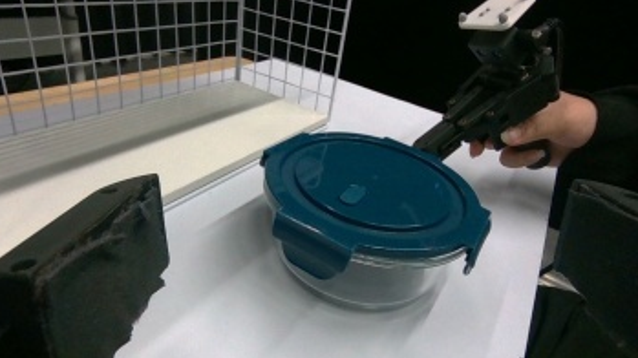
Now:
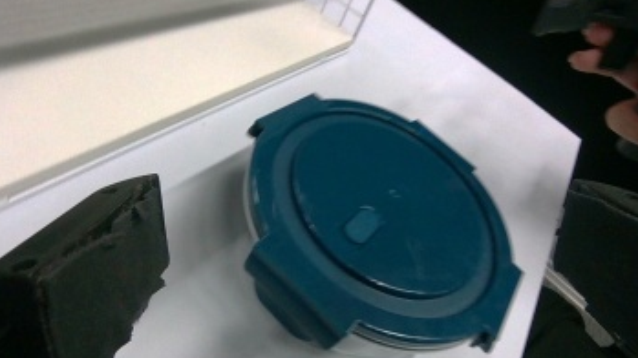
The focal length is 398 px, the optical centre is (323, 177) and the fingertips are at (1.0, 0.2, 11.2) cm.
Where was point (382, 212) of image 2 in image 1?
[366, 187]
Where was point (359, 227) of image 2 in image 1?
[350, 196]
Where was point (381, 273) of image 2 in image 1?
[373, 218]
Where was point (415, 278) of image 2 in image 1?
[402, 219]
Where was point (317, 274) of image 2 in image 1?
[321, 223]
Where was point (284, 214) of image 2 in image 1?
[293, 195]
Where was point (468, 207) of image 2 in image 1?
[436, 178]
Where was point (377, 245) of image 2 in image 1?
[366, 204]
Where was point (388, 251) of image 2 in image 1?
[376, 206]
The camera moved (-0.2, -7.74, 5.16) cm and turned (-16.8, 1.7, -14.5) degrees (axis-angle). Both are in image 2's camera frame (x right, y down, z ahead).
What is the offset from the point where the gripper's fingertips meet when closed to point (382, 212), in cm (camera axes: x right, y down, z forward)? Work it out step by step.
In image 1: (366, 187)
Lens distortion: small
Without the rotation = (366, 187) rotated by (16.8, -1.7, 14.5) degrees = (366, 79)
Shift in y = 79 - 212 = -133 px
Pixels from centre = 79 - 177 = -98 px
Depth = (focal length * move down - pixels from centre * move ahead) / shift = (398 * (-7.74) - (-98) * 5.16) / (-133) = (-3080.52 - (-505.68)) / (-133) = -2574.84 / (-133) = 19.4 cm
Right of the camera = (x - centre x) * depth / focal length = (382 - 323) * 19.4 / 398 = 2.9 cm
Down from the camera = (y - centre y) * depth / focal length = (212 - 177) * 19.4 / 398 = 1.7 cm
Offset = (right, down, depth) - fingertips = (2.9, 1.7, 19.4) - (1.0, 0.2, 11.2) = (1.9, 1.5, 8.2) cm
Is that point where the fingertips would close? no
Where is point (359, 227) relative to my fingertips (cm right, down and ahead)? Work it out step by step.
In image 1: (350, 196)
Lens distortion: small
Without the rotation = (350, 196) rotated by (16.8, -1.7, 14.5) degrees = (348, 84)
Shift in y = 84 - 227 = -143 px
Pixels from centre = 84 - 177 = -93 px
Depth = (focal length * move down - pixels from centre * move ahead) / shift = (398 * (-7.74) - (-93) * 5.16) / (-143) = (-3080.52 - (-479.88)) / (-143) = -2600.64 / (-143) = 18.2 cm
Right of the camera = (x - centre x) * depth / focal length = (359 - 323) * 18.2 / 398 = 1.6 cm
Down from the camera = (y - centre y) * depth / focal length = (227 - 177) * 18.2 / 398 = 2.3 cm
Offset = (right, down, depth) - fingertips = (1.6, 2.3, 18.2) - (1.0, 0.2, 11.2) = (0.6, 2.1, 7.0) cm
Is that point where the fingertips would close? no
